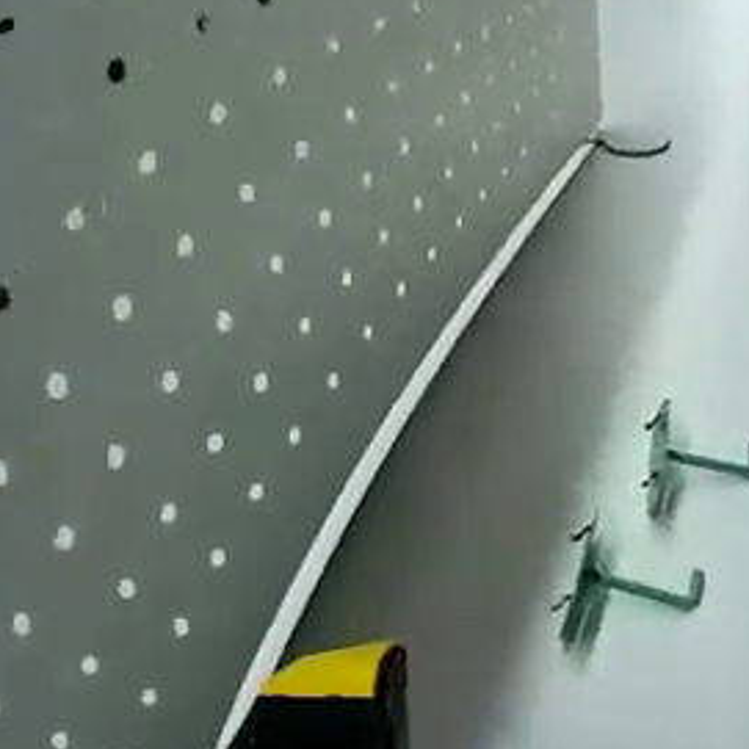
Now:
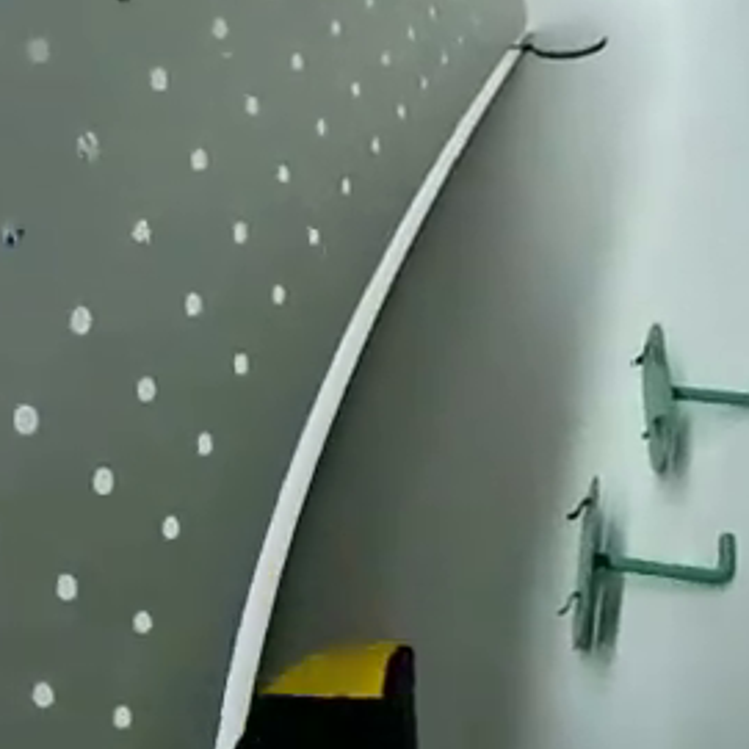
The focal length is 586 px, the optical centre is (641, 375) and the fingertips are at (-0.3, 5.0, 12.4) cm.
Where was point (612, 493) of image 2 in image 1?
[610, 526]
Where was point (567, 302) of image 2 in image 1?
[599, 374]
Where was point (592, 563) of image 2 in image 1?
[584, 576]
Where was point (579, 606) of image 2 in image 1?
[568, 607]
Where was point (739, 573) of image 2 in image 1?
[705, 602]
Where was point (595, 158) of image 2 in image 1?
[644, 254]
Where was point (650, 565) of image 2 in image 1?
[634, 585]
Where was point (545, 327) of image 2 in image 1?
[576, 394]
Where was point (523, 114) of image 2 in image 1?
[586, 211]
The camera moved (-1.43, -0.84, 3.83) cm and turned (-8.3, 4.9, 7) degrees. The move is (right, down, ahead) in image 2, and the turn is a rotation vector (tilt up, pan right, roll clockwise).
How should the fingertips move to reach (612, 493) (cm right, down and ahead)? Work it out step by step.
Same point in image 1: (610, 526)
Lens distortion: small
Without the rotation = (610, 526) rotated by (8.3, -4.9, -7) degrees = (574, 445)
Disparity in y = 445 - 493 = -48 px
Pixels from centre = 445 - 375 = 70 px
Depth = (focal length * move down - pixels from centre * move ahead) / disparity = (586 * (-0.84) - 70 * 3.83) / (-48) = (-492.24 - 268.1) / (-48) = -760.34 / (-48) = 15.8 cm
Right of the camera = (x - centre x) * depth / focal length = (612 - 641) * 15.8 / 586 = -0.8 cm
Down from the camera = (y - centre y) * depth / focal length = (493 - 375) * 15.8 / 586 = 3.2 cm
From the fingertips = (right, down, depth) - fingertips = (-0.8, 3.2, 15.8) - (-0.3, 5.0, 12.4) = (-0.5, -1.8, 3.4) cm
Is that point where the fingertips would close? no
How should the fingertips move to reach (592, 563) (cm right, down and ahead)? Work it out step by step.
Same point in image 1: (584, 576)
Lens distortion: small
Without the rotation = (584, 576) rotated by (8.3, -4.9, -7) degrees = (555, 495)
Disparity in y = 495 - 563 = -68 px
Pixels from centre = 495 - 375 = 120 px
Depth = (focal length * move down - pixels from centre * move ahead) / disparity = (586 * (-0.84) - 120 * 3.83) / (-68) = (-492.24 - 459.6) / (-68) = -951.84 / (-68) = 14.0 cm
Right of the camera ≈ -1.2 cm
Down from the camera ≈ 4.7 cm
From the fingertips = (right, down, depth) - fingertips = (-1.2, 4.7, 14.0) - (-0.3, 5.0, 12.4) = (-0.9, -0.3, 1.6) cm
Is that point where the fingertips would close? no
